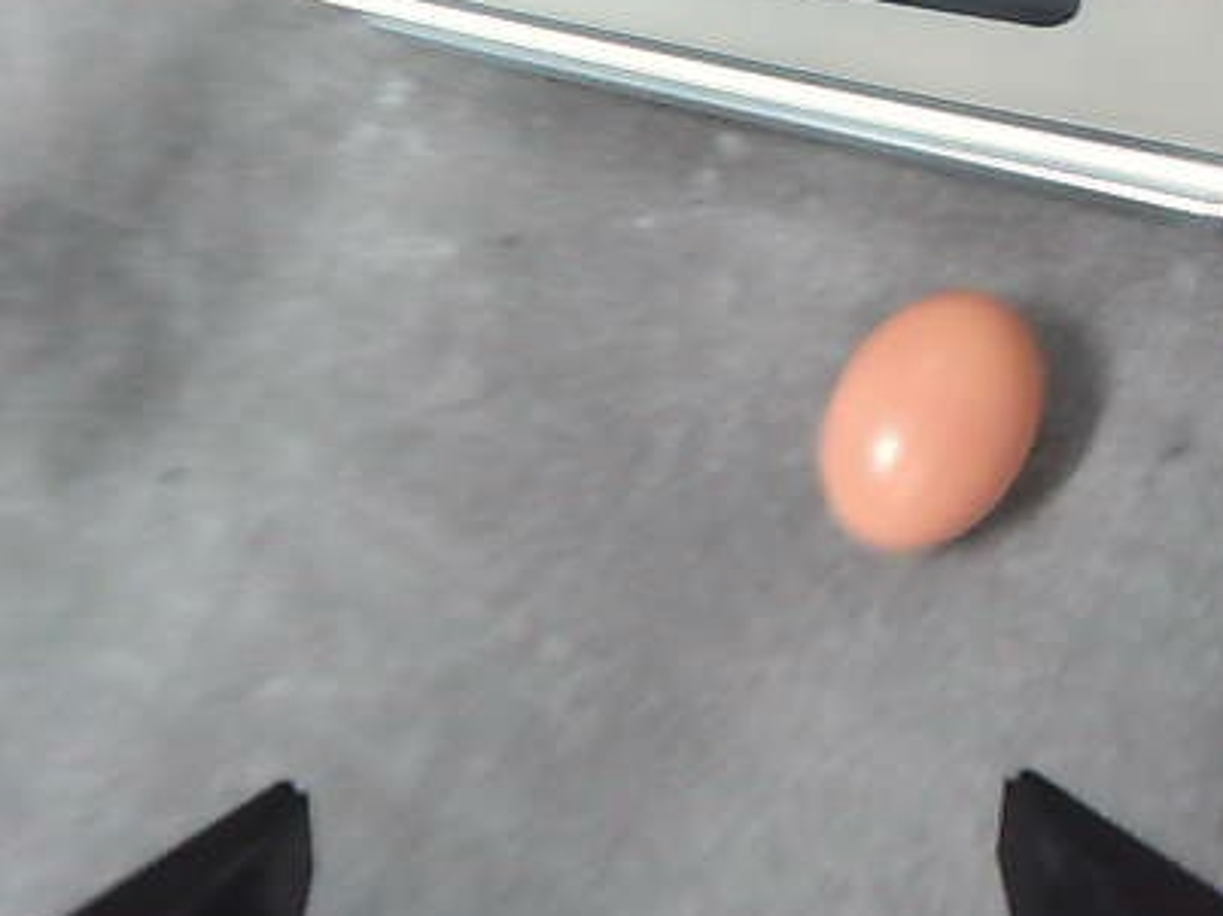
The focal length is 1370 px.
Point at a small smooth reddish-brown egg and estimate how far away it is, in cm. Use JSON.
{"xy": [932, 418], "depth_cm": 28.3}
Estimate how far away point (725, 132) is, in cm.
37.9
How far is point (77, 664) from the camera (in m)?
0.398
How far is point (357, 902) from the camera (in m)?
0.334
